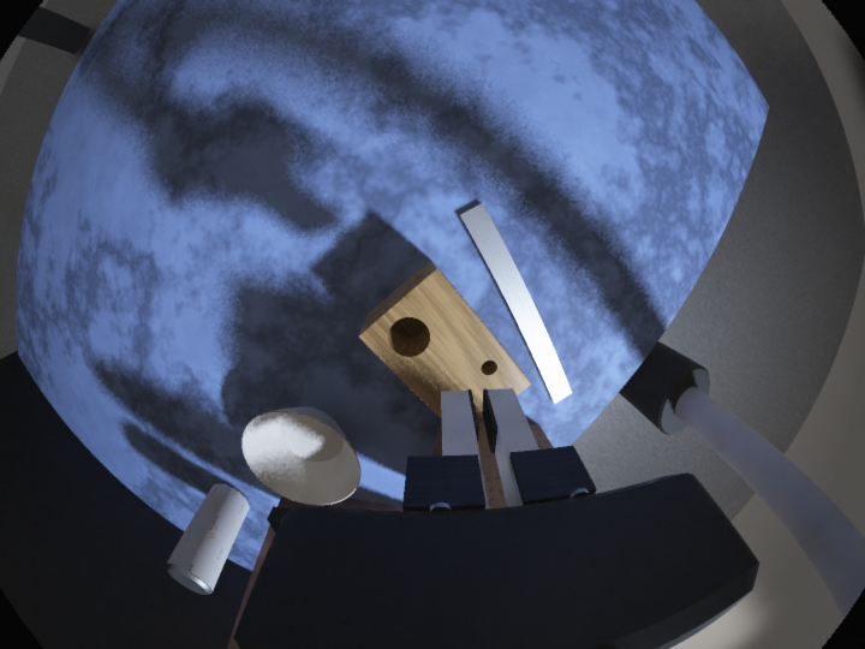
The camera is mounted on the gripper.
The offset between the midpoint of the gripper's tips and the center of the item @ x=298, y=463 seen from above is 6.4 in.
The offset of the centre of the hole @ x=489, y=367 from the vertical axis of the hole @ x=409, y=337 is 2.1 in.
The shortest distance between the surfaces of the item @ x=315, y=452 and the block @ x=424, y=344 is 2.8 in.
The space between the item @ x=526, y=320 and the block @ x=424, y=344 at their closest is 0.7 in.
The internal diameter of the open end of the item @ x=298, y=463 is 4.1 in.
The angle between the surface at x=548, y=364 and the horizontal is 0 degrees.
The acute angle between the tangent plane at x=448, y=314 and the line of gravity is 90 degrees.
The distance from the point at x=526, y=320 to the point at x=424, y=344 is 3.6 in.
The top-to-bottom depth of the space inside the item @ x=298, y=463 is 1.5 in.
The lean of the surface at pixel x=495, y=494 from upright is 0 degrees.
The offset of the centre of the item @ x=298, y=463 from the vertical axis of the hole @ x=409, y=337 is 5.8 in.
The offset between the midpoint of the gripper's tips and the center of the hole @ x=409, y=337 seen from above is 1.2 in.
